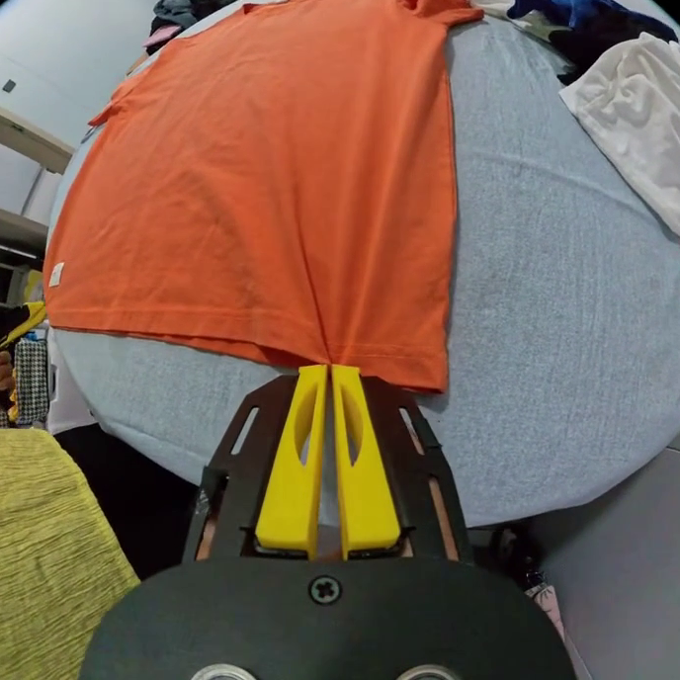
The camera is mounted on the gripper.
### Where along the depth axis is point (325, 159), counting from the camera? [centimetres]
27.9 centimetres or so.

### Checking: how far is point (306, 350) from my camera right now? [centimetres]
24.1 centimetres.

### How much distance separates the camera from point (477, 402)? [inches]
It's about 8.5 inches away.

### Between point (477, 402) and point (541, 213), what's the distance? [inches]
8.1 inches or so.

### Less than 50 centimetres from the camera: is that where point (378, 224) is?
yes

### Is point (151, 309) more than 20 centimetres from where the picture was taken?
yes

